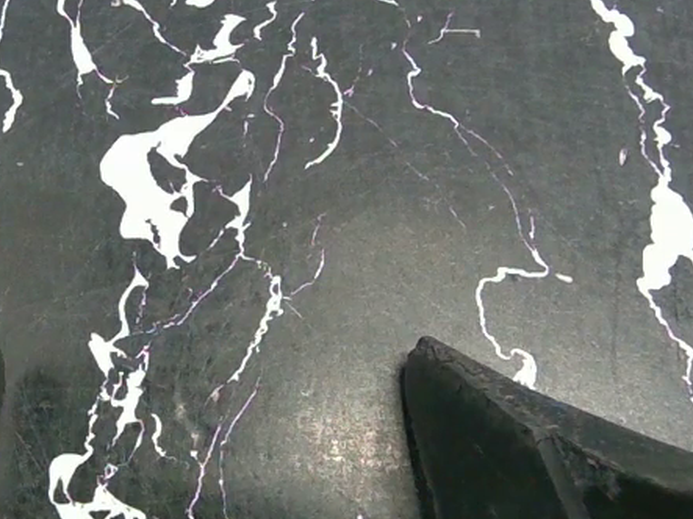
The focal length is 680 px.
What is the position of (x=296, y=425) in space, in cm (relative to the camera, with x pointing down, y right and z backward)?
(3.7, -1.1, -15.0)

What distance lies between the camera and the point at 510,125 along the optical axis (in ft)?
0.601

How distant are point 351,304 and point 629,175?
76mm

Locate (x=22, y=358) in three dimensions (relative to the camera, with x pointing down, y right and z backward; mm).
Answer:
(24, -76, -148)

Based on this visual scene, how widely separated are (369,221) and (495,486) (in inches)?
3.05

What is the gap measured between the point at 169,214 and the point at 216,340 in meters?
0.035

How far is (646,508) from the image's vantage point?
7.4 centimetres

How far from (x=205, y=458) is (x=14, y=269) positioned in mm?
67

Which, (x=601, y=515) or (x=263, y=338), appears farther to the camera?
(x=263, y=338)

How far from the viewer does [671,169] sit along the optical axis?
0.182 metres

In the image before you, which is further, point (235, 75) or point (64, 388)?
point (235, 75)

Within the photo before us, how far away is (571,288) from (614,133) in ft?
0.145

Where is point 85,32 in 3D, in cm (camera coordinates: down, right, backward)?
(-6.5, -7.4, -18.3)

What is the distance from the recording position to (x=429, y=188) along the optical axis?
0.175 meters

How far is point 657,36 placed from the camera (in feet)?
0.647

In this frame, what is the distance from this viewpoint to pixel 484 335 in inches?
6.39

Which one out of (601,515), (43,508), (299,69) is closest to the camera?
(601,515)

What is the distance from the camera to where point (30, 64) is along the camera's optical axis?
17.8 cm

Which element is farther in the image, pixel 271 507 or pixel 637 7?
pixel 637 7

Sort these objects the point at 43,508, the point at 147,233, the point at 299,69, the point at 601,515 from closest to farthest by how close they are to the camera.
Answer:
1. the point at 601,515
2. the point at 43,508
3. the point at 147,233
4. the point at 299,69

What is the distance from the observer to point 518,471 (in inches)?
3.97

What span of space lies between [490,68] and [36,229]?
0.126 m

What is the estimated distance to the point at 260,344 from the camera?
156mm
